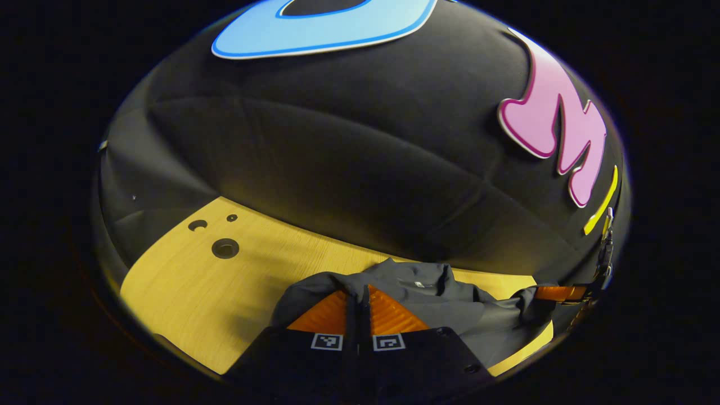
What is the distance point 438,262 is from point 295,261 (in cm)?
30.1

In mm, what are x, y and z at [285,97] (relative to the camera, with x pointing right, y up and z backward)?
(-81, 136, -152)

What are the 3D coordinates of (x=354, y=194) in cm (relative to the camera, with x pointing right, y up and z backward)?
(-0.7, 1.8, -24.7)

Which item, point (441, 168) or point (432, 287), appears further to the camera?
point (432, 287)

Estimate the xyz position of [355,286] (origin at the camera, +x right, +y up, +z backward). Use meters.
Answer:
(-0.003, -0.072, -0.130)

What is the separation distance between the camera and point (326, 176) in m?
0.230

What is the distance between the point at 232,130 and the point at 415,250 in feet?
1.284

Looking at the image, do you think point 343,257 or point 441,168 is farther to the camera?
point 343,257

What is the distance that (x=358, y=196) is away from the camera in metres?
0.247

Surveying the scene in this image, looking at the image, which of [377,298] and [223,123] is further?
[223,123]

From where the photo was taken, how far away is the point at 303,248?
330mm

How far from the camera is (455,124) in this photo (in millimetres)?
150

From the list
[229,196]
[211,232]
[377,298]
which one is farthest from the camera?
[229,196]

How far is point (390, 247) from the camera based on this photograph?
0.337 metres

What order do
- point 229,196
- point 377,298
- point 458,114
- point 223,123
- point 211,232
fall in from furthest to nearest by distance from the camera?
point 229,196
point 211,232
point 223,123
point 458,114
point 377,298

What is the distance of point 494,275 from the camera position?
15.09 inches

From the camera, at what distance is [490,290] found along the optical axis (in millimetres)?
327

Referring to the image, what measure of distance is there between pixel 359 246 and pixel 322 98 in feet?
1.050

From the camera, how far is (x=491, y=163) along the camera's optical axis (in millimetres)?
170

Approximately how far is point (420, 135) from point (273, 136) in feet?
0.570

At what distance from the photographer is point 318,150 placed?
0.201 meters

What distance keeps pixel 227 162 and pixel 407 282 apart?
411mm

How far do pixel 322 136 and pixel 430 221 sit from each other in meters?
0.204
